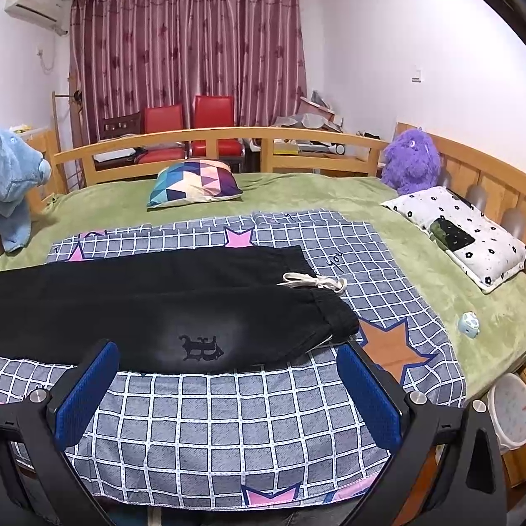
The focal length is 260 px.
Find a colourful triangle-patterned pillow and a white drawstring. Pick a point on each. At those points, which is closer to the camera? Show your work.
Colourful triangle-patterned pillow: at (196, 184), depth ≈ 95.1 cm
White drawstring: at (315, 282), depth ≈ 50.4 cm
Compare the depths: 50.4 < 95.1
Closer: white drawstring
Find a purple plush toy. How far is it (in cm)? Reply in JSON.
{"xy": [411, 161], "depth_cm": 96.3}
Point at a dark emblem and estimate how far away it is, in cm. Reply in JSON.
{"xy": [201, 347], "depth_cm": 40.4}
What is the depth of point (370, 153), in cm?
121.8
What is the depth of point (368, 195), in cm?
108.0
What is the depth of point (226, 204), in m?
0.946
